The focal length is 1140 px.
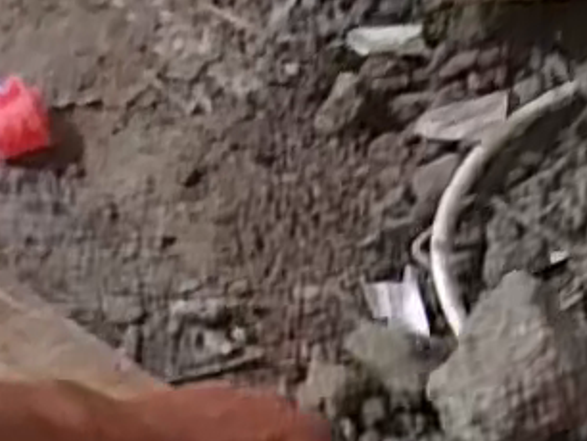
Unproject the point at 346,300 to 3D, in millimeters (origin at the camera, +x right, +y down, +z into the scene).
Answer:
(30, 46, 655)

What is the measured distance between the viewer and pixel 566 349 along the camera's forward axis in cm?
53.9

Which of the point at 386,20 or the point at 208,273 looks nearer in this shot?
the point at 208,273

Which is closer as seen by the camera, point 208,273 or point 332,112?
point 208,273

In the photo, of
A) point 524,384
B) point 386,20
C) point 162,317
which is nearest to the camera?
point 524,384

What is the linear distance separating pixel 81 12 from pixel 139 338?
28.8cm

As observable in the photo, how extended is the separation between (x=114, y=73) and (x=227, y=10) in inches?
3.62

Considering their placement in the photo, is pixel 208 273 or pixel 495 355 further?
pixel 208 273

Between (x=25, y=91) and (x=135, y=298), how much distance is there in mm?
169

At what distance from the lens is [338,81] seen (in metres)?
0.764

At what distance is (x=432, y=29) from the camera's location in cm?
78.6

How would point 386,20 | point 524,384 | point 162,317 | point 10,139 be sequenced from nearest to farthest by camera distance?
point 524,384 → point 162,317 → point 10,139 → point 386,20

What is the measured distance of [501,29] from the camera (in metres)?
0.776

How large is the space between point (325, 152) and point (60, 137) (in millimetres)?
174

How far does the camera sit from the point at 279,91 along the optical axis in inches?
30.38

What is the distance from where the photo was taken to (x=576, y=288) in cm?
64.3

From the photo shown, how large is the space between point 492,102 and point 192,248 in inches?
7.93

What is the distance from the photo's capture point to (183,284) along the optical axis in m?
0.657

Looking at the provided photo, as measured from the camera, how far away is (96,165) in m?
0.729

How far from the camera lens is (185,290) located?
2.148 feet

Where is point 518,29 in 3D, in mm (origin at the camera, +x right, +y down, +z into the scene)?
(148, -125, 772)

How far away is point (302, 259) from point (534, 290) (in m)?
0.164

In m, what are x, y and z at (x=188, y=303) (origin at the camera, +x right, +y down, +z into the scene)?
(-0.060, 0.047, 0.645)
